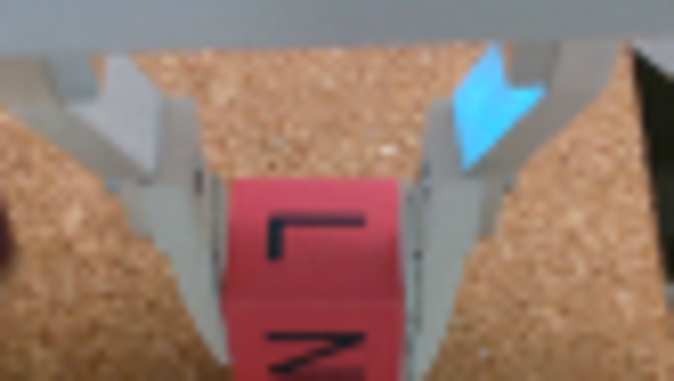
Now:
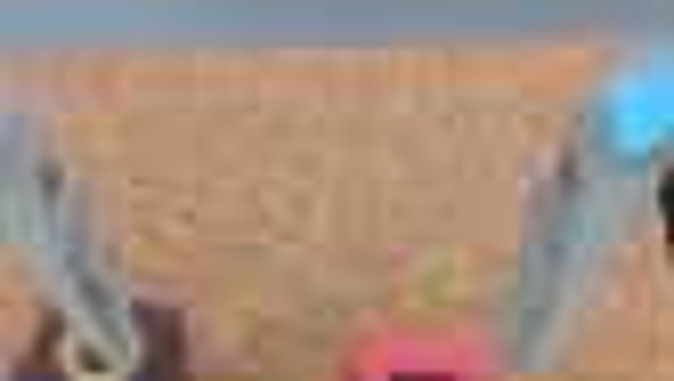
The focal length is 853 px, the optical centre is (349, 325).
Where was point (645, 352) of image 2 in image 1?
[601, 279]
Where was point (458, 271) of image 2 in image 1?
[383, 167]
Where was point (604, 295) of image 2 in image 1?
[561, 211]
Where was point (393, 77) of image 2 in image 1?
out of view
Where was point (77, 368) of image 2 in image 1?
out of view
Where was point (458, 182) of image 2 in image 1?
[399, 73]
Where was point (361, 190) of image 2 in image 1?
[279, 68]
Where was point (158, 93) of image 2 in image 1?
out of view
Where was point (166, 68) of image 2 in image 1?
out of view
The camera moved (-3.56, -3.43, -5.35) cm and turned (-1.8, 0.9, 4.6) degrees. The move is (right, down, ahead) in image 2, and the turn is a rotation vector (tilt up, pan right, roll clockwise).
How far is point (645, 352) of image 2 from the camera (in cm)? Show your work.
Same point in image 1: (601, 279)
Lens distortion: small
Corrected for the turn = (601, 279) rotated by (1.8, -0.9, -4.6) degrees = (582, 233)
Disparity in y = 233 - 352 = -119 px
Pixels from centre = 233 - 325 = -92 px
Depth = (focal length × move down - pixels from centre × move ahead) / disparity = (853 × (-3.43) - (-92) × (-5.35)) / (-119) = (-2925.79 - 492.2) / (-119) = -3417.99 / (-119) = 28.7 cm
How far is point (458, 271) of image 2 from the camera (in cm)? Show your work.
Same point in image 1: (383, 167)
Lens distortion: small
Corrected for the turn = (383, 167) rotated by (1.8, -0.9, -4.6) degrees = (356, 138)
Disparity in y = 138 - 271 = -133 px
Pixels from centre = 138 - 325 = -187 px
Depth = (focal length × move down - pixels from centre × move ahead) / disparity = (853 × (-3.43) - (-187) × (-5.35)) / (-133) = (-2925.79 - 1000.45) / (-133) = -3926.24 / (-133) = 29.5 cm
